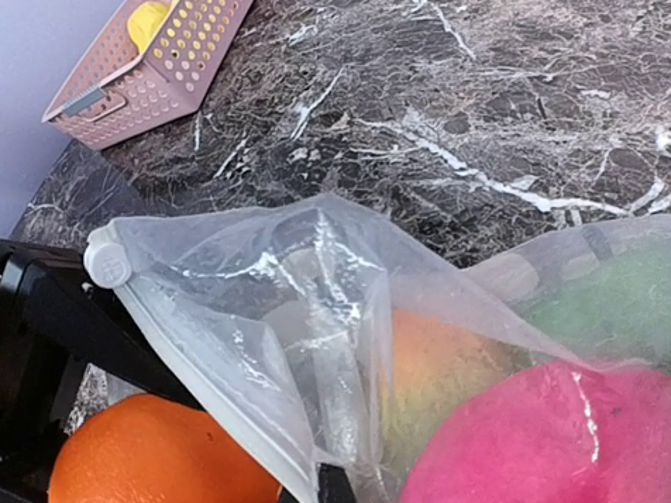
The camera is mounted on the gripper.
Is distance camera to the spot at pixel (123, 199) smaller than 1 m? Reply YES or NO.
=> YES
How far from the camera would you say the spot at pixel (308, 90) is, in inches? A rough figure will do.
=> 14 in
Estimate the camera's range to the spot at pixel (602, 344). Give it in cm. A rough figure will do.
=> 15 cm
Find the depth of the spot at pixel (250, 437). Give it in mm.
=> 94 mm
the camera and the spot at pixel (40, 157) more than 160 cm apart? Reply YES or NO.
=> NO
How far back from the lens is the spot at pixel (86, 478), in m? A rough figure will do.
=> 0.11 m
